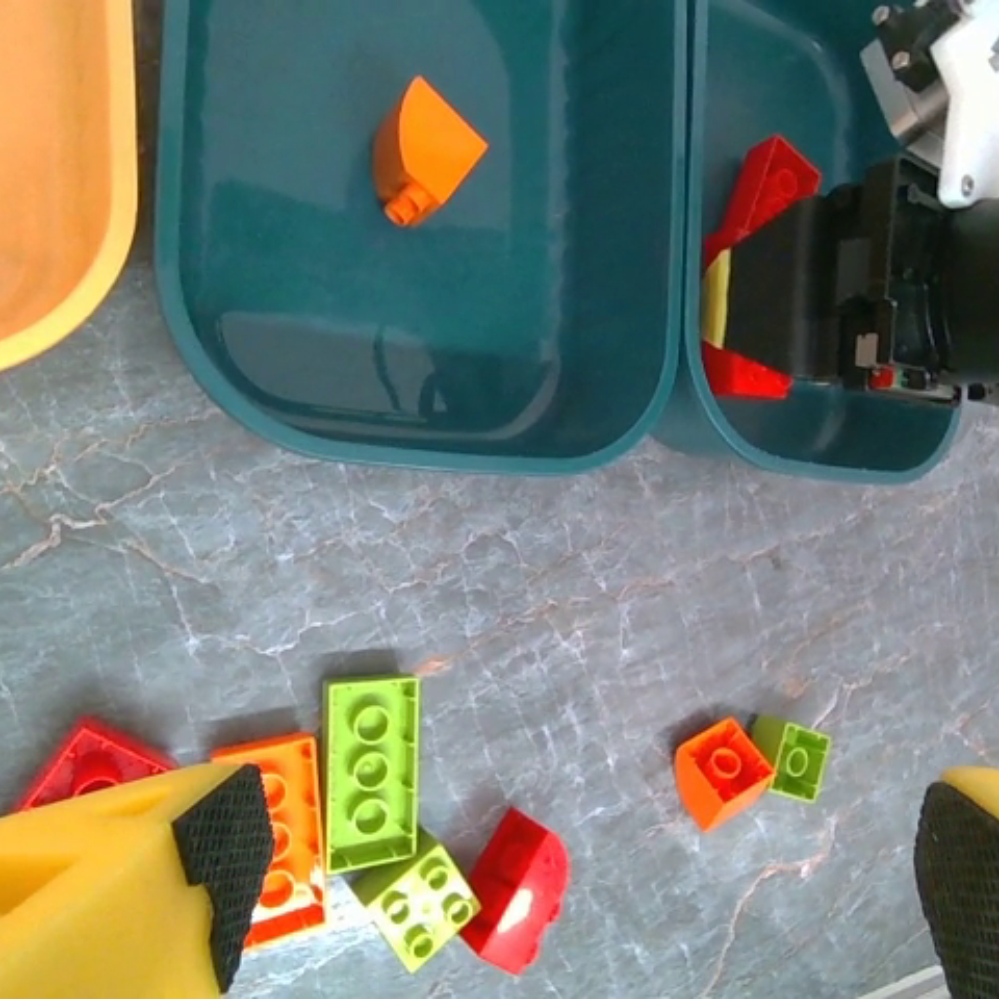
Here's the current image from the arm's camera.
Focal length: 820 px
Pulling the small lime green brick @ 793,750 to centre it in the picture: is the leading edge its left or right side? Left
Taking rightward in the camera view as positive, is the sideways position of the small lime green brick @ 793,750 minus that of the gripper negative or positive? Positive
